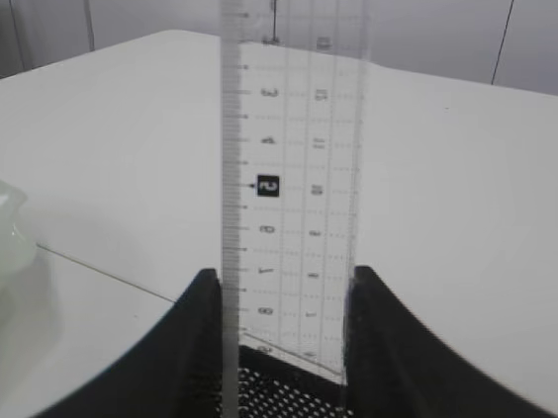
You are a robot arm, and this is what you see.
For the surface at (484, 187) versus the ruler @ (294, 150), closer to the camera is the ruler @ (294, 150).
The distance separating the ruler @ (294, 150) and the surface at (485, 262) is roughly 11.6 inches.
The surface at (398, 373) and the surface at (484, 187) sit about 16.3 inches from each other.
From the viewpoint of this photo, the surface at (35, 221) is 15.2 inches away.
The depth at the surface at (485, 262) is 13.9 inches.
distance from the surface at (35, 221) to the surface at (294, 21) is roughly 13.8 inches
In camera coordinates, the surface at (325, 55) has a depth of 3.9 inches.
Looking at the surface at (250, 320) and the surface at (294, 21), what sits nearer the lens is the surface at (294, 21).
